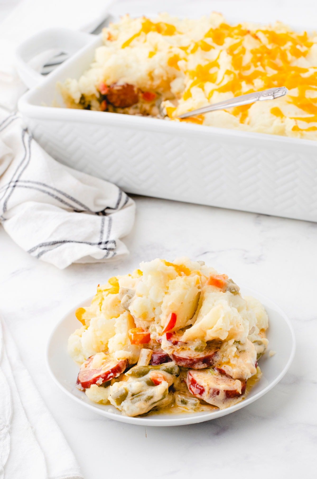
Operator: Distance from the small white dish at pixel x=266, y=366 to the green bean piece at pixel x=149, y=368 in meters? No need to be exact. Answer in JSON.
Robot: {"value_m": 0.08}
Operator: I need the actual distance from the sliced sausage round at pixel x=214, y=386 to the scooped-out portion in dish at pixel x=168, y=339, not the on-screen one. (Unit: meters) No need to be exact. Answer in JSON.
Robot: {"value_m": 0.04}
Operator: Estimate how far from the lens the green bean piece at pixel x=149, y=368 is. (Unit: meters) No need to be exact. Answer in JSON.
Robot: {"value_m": 0.56}
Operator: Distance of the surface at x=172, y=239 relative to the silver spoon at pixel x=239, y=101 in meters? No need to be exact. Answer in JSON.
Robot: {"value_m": 0.14}
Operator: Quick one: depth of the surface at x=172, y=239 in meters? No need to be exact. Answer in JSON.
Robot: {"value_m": 0.79}
